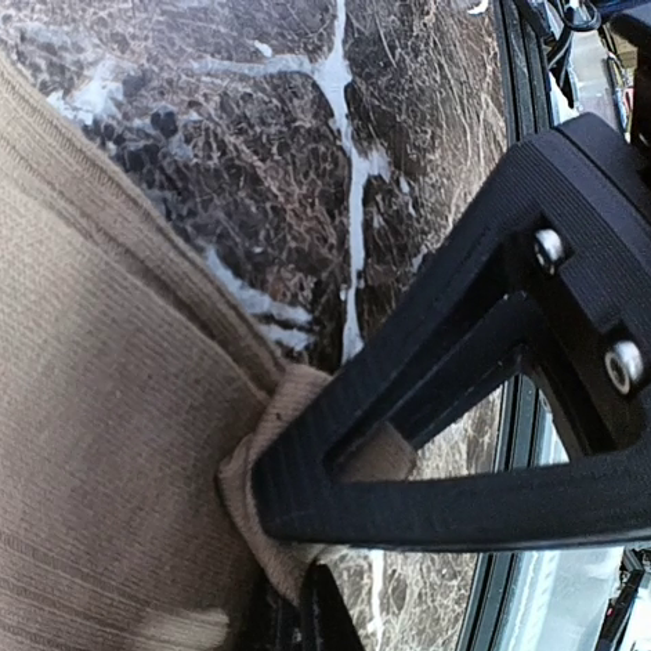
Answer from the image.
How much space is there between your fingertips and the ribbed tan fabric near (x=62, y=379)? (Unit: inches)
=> Looks like 2.4 in.
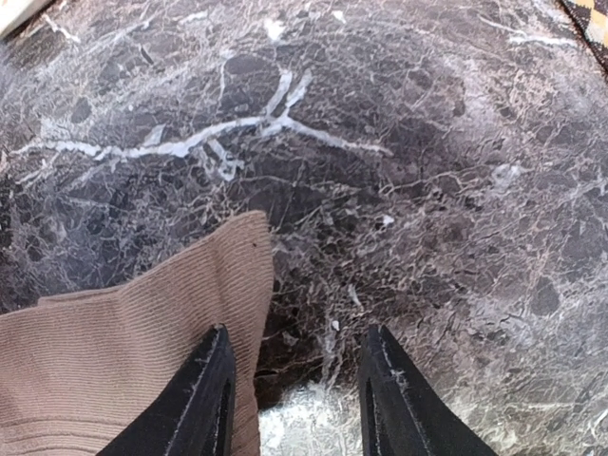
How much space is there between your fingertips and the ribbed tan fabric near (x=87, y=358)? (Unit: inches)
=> Looks like 3.0 in.
